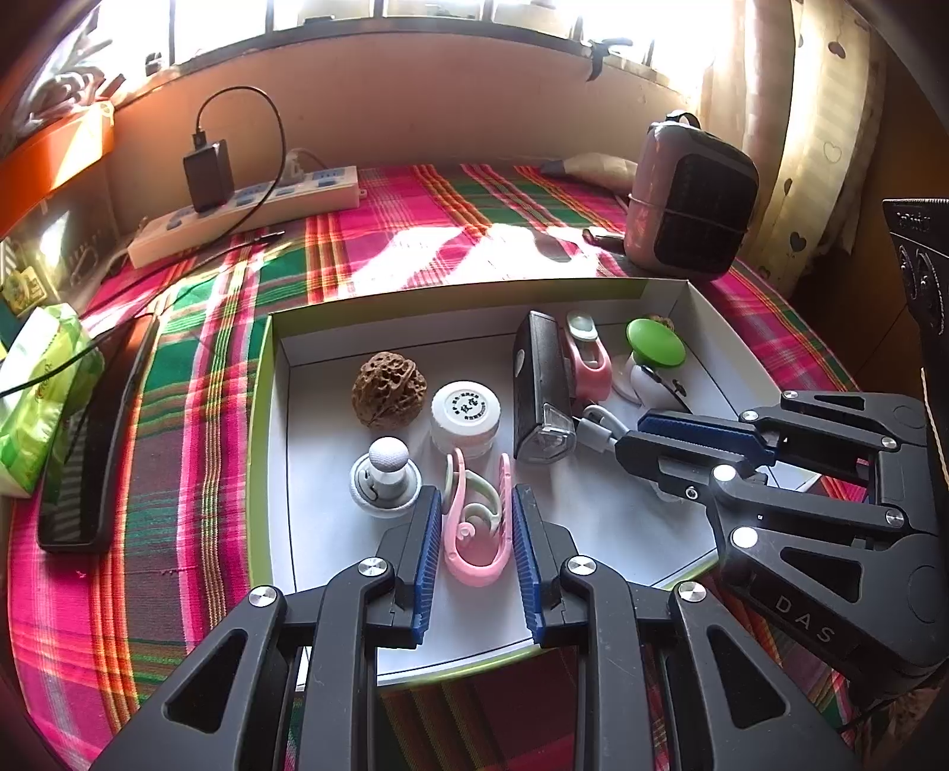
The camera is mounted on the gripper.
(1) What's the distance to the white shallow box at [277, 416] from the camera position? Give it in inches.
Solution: 5.3 in from the camera.
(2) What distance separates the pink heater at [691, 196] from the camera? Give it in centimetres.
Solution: Roughly 20.6 cm from the viewpoint.
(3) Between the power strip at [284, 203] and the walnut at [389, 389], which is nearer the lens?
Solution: The walnut, I think.
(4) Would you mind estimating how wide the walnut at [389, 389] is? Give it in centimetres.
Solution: Around 2.8 cm across.
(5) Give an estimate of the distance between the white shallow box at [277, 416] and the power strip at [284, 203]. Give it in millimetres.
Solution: Best guess: 245 mm.
